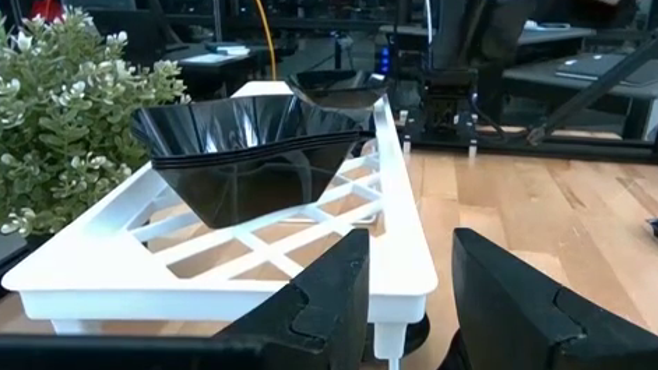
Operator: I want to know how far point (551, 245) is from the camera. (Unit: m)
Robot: 0.460 meters.
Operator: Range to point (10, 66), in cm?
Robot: 28.5 centimeters.
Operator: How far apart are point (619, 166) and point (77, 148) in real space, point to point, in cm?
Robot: 73.0 centimeters.
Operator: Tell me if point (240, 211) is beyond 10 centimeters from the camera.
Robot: Yes.
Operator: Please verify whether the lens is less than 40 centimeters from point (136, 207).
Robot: Yes.
